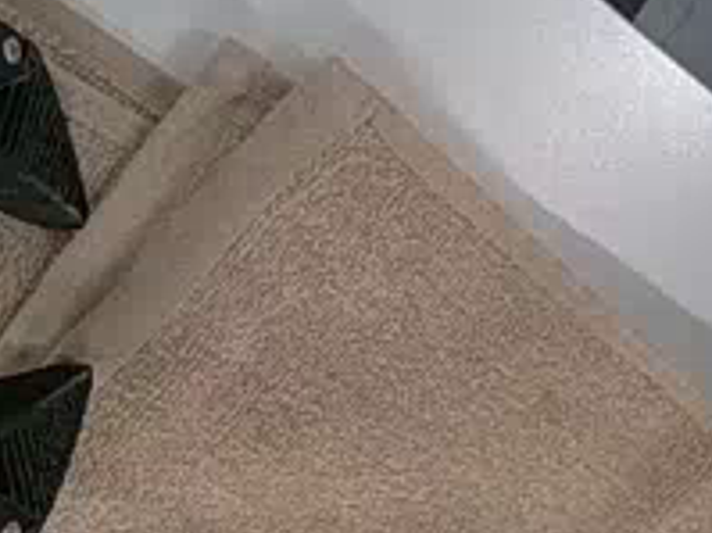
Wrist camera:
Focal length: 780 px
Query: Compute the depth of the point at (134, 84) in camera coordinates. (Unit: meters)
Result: Estimated at 0.186m.
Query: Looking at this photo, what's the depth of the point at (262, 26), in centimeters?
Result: It's about 19.5cm away.
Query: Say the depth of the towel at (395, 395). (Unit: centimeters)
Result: About 22.8cm from the camera.
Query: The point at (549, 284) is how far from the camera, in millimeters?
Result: I'd say 227mm.
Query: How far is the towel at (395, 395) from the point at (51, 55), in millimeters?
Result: approx 128mm
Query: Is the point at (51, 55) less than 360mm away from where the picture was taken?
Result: Yes
